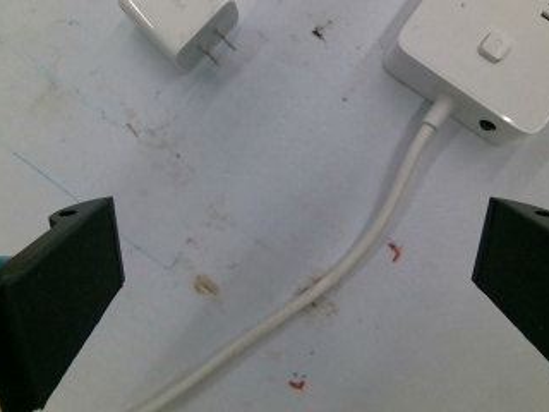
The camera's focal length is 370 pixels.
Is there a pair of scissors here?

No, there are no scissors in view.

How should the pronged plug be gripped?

By its body, avoiding the prongs.

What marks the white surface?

It has blue lines, small red marks and brownish smudges.

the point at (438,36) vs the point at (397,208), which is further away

The point at (397,208) sits farther back.

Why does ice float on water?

Ice floats because it is less dense than liquid water.

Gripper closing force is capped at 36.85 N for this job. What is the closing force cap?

The closing force is capped at 36.85 N.

